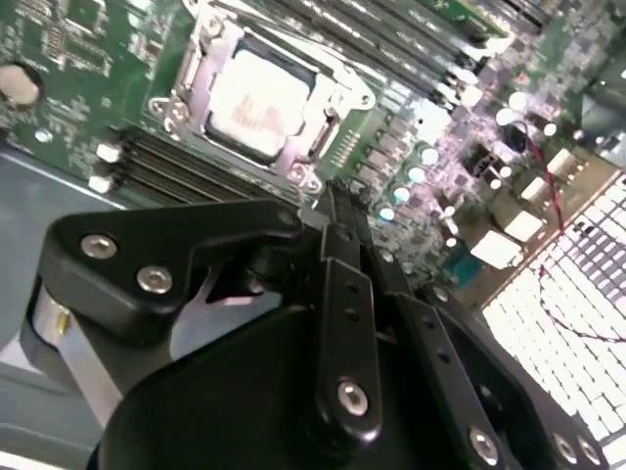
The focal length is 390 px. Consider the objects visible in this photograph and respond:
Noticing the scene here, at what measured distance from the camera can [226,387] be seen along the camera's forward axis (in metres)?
0.06

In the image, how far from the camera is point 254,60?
0.606 feet

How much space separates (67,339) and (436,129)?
0.19 meters

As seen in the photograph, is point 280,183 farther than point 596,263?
Yes

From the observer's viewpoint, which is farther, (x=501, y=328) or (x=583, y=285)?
(x=501, y=328)

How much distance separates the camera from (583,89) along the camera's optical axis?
195 millimetres

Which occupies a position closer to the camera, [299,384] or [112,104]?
[299,384]

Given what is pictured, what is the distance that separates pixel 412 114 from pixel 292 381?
0.559ft

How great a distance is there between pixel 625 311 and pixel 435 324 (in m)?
0.11

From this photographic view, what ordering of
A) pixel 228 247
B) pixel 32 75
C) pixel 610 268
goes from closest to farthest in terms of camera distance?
pixel 228 247
pixel 610 268
pixel 32 75

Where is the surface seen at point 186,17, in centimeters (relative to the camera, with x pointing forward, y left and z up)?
(18.2, 5.9, 10.2)

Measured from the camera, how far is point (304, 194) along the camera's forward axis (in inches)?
9.02

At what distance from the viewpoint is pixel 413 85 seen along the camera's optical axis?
19.4cm

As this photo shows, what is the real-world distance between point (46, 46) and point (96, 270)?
18.5 centimetres

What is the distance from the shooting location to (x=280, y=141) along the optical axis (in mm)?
206

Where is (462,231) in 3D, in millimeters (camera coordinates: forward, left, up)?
(234, -91, 1)

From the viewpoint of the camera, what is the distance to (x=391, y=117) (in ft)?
0.67

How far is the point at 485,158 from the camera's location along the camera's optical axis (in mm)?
206

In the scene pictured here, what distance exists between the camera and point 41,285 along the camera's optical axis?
0.07m

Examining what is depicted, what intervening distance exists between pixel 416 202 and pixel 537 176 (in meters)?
0.06

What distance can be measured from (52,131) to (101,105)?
1.38 inches

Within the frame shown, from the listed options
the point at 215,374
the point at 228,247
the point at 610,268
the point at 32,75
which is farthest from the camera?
the point at 32,75

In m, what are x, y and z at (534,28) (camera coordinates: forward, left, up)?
(0.173, -0.101, 0.092)
